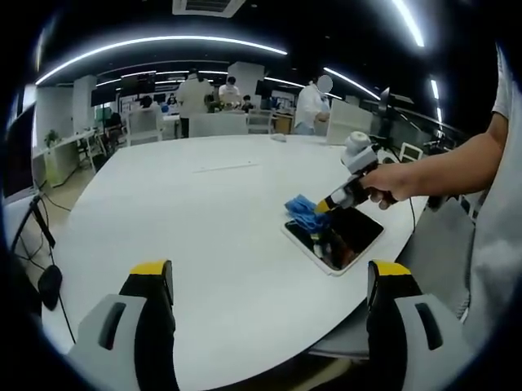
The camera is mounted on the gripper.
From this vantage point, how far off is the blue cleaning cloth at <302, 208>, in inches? 15.8 inches
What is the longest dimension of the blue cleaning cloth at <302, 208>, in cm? 10.8 centimetres
